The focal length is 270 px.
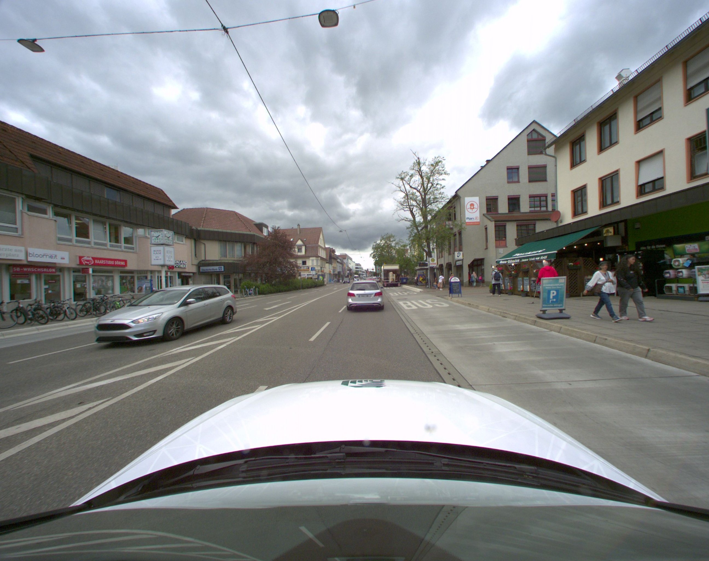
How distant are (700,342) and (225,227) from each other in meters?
39.9

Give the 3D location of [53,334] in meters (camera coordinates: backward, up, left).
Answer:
(-9.75, -2.00, 11.26)

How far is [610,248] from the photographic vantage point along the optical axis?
14.1 meters

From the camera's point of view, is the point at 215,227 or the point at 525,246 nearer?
the point at 525,246

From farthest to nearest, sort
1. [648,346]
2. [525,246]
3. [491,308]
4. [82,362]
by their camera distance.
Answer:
[525,246]
[491,308]
[82,362]
[648,346]

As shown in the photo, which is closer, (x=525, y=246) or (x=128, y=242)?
(x=525, y=246)

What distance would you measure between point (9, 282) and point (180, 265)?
13266mm

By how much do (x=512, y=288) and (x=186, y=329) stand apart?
16128mm

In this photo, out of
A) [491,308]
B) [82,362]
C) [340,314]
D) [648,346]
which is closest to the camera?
[648,346]

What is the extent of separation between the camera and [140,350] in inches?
240

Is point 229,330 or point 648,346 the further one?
point 229,330

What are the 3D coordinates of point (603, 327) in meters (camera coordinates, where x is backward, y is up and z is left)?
(-5.89, -1.07, -5.42)

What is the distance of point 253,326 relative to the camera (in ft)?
29.0

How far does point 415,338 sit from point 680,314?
683 cm

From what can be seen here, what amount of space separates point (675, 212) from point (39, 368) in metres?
20.3

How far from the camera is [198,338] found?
7.23 metres

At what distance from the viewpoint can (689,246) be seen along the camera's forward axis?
9707 mm

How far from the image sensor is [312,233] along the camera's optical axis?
70248 millimetres

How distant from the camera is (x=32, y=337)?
9.29m

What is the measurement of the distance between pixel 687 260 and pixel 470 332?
9313mm

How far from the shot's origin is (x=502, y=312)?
9.37 m

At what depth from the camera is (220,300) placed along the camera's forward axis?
9.35 meters

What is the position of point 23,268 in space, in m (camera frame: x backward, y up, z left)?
(-16.34, 0.67, 20.67)
